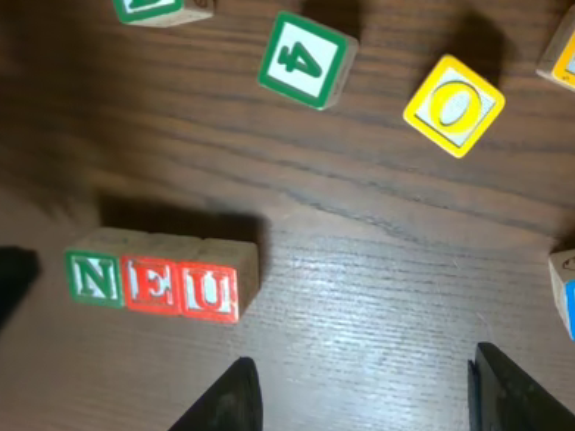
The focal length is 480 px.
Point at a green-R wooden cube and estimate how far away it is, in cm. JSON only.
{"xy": [309, 50], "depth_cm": 18.6}
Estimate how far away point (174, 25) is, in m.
0.22
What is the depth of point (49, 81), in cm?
24.0
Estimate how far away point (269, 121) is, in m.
0.23
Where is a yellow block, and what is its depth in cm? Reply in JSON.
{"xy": [456, 105], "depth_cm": 18.4}
